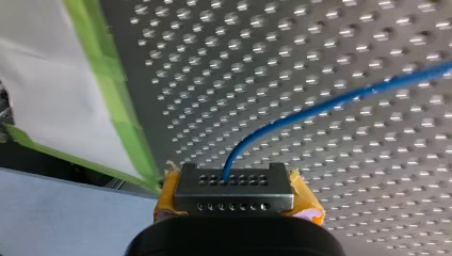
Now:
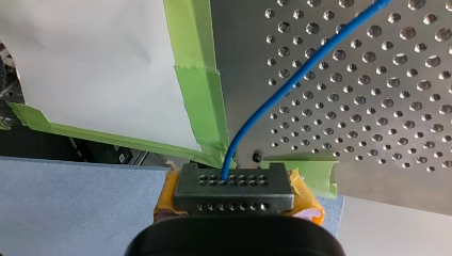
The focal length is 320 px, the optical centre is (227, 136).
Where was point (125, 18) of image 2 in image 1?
[75, 83]
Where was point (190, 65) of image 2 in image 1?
[121, 120]
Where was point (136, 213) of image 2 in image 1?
[95, 224]
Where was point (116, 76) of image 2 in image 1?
[75, 118]
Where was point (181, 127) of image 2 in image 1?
[125, 160]
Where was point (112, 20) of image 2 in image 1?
[68, 83]
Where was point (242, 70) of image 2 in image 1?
[156, 129]
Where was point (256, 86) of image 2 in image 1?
[167, 141]
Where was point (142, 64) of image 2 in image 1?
[90, 114]
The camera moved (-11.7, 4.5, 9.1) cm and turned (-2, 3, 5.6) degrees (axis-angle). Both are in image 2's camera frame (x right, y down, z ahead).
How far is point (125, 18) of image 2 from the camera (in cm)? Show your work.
In image 1: (75, 83)
Lens distortion: small
Without the rotation = (75, 83) rotated by (2, -3, -5.6) degrees = (48, 86)
Parallax in x = 48 - 125 = -77 px
Pixels from centre = 48 - 227 = -179 px
Depth = (focal length * move right - pixels from centre * move ahead) / parallax = (320 * (-11.7) - (-179) * 9.1) / (-77) = (-3744 - (-1628.9)) / (-77) = -2115.1 / (-77) = 27.5 cm
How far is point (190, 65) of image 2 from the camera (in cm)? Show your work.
In image 1: (121, 120)
Lens distortion: small
Without the rotation = (121, 120) rotated by (2, -3, -5.6) degrees = (100, 120)
Parallax in x = 100 - 190 = -90 px
Pixels from centre = 100 - 227 = -127 px
Depth = (focal length * move right - pixels from centre * move ahead) / parallax = (320 * (-11.7) - (-127) * 9.1) / (-90) = (-3744 - (-1155.7)) / (-90) = -2588.3 / (-90) = 28.8 cm
